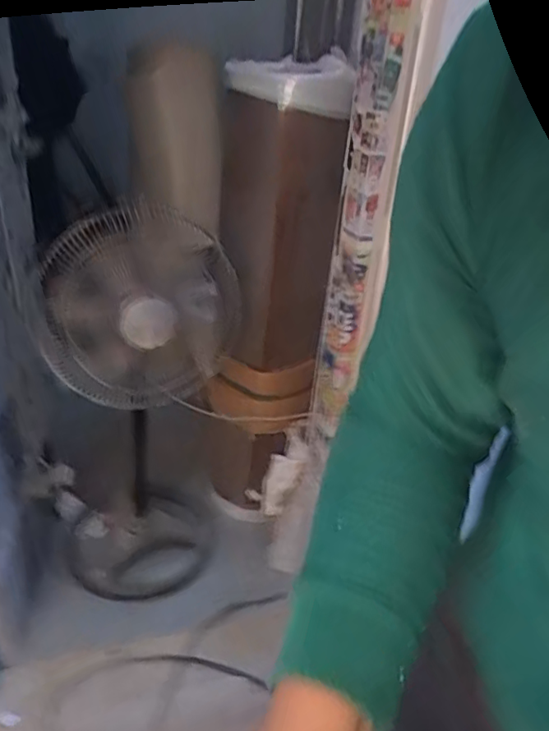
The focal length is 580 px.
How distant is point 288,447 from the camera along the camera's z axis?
148.1 centimetres

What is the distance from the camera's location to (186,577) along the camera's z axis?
1.52m

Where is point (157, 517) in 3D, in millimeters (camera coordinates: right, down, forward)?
(-326, 424, 1616)

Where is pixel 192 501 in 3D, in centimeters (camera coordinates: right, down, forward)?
(-25.8, 42.9, 183.4)

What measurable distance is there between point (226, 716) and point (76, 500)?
2.328 ft

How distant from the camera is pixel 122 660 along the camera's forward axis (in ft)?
4.20

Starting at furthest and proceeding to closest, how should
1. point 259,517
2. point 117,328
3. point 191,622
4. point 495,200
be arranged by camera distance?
1. point 259,517
2. point 191,622
3. point 117,328
4. point 495,200

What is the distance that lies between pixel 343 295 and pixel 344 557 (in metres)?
0.63

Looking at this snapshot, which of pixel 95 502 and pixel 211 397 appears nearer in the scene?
pixel 211 397

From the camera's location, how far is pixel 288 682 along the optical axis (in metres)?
0.30

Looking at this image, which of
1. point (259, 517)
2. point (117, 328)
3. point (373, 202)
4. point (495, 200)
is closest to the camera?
point (495, 200)

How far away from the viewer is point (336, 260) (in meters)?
0.95

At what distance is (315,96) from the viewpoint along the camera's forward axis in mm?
1223

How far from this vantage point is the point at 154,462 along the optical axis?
1660 millimetres

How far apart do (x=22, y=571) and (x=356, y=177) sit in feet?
4.19

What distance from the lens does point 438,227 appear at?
0.27 metres

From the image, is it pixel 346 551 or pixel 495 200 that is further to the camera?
pixel 346 551

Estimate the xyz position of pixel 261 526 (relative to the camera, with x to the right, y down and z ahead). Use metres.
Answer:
(-0.037, 0.473, 1.711)

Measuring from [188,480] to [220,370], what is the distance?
59.3cm

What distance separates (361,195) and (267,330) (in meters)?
0.61

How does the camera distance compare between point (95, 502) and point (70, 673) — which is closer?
point (70, 673)

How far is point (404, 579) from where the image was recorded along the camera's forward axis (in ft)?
1.10

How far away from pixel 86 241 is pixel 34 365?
31.2cm
